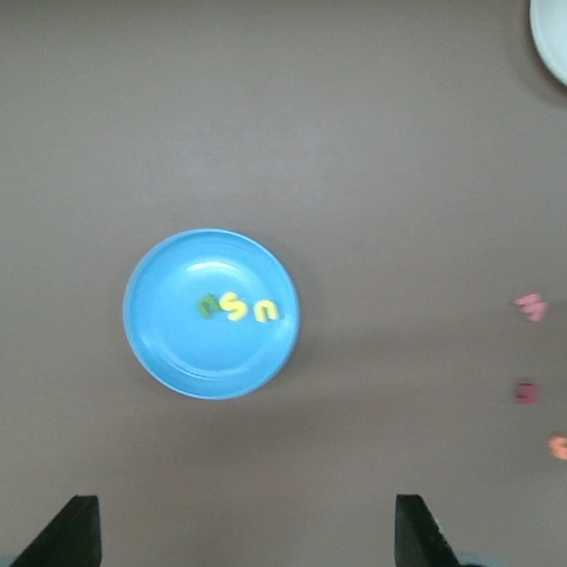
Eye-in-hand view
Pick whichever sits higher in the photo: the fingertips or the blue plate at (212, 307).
The blue plate at (212, 307)
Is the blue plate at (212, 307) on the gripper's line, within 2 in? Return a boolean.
False
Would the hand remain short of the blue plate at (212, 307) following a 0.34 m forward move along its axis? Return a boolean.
True
